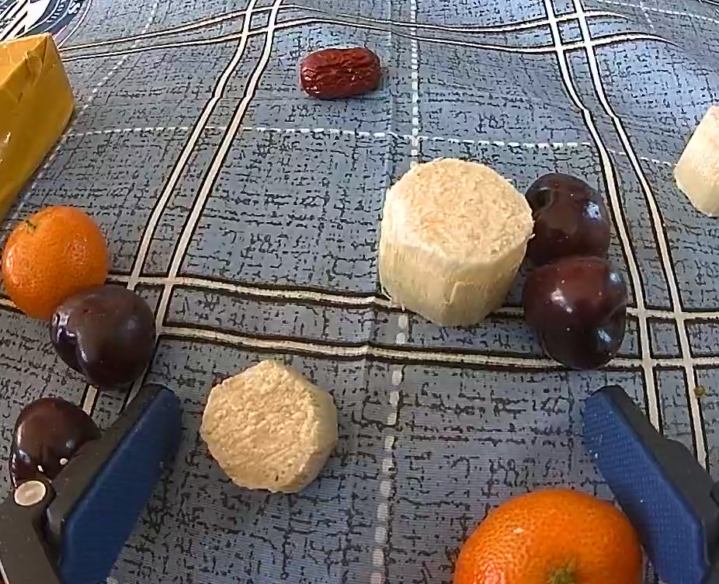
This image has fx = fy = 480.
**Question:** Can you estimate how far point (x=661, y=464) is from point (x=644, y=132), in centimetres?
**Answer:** 15.2 cm

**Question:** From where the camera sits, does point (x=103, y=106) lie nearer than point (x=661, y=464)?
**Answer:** no

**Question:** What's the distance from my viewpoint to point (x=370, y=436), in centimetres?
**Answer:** 11.2 cm

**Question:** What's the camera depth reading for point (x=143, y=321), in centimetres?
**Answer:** 11.5 cm

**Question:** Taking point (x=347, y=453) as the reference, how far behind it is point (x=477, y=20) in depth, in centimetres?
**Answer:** 9.9 cm

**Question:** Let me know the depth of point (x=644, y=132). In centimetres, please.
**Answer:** 16.7 cm

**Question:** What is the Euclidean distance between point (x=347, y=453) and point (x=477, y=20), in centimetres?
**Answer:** 21.0 cm

